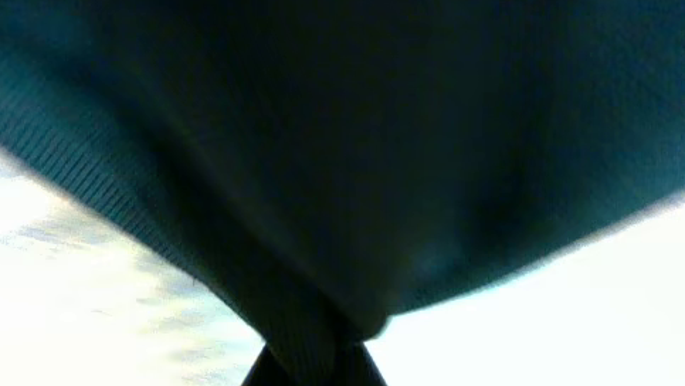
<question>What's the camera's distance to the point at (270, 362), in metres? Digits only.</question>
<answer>0.072</answer>
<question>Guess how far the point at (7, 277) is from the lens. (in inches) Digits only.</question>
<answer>3.7</answer>
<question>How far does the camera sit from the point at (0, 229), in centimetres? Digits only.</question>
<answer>8.6</answer>
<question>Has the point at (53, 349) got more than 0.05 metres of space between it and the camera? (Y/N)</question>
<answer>Y.</answer>
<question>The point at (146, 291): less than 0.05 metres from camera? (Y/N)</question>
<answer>N.</answer>
